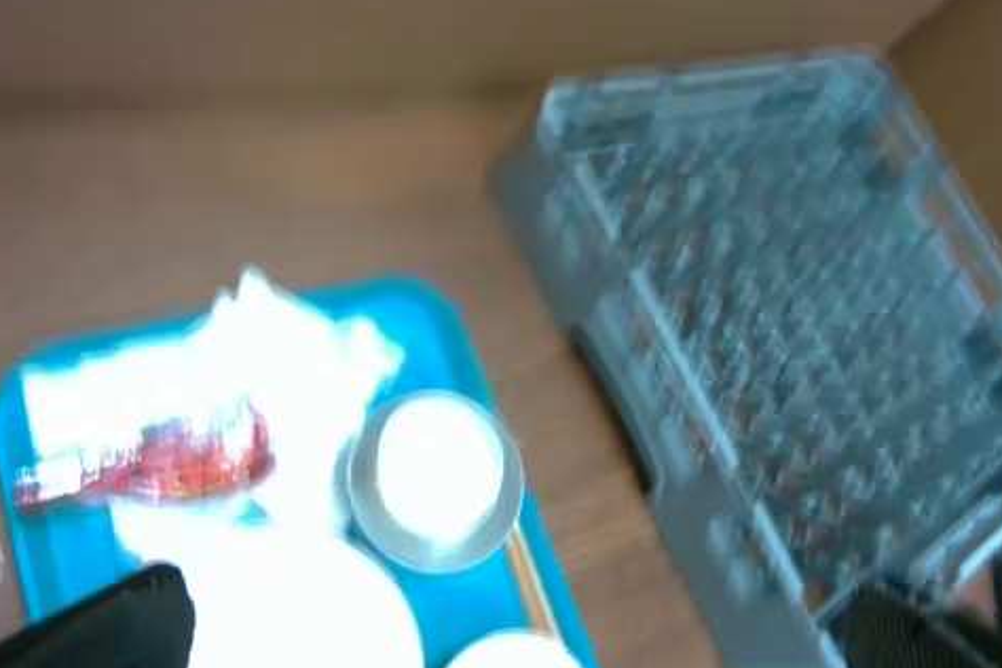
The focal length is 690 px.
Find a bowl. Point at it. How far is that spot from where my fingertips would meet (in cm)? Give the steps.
Where the fingertips would meet: at (516, 600), depth: about 9.5 cm
Bowl: at (415, 449), depth: about 40.4 cm
Ahead = object depth - fingertip depth = 40.4 - 9.5 = 30.9 cm
Right of the fingertips: about -6.2 cm
Down from the fingertips: about 2.0 cm
Distance = sqrt(ahead^2 + right^2 + down^2) = sqrt(30.9^2 + (-6.2)^2 + 2.0^2) = 31.6 cm
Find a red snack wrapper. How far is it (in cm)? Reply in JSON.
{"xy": [189, 464], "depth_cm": 40.9}
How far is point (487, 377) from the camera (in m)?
0.544
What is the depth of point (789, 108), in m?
0.771
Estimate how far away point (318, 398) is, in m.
0.471
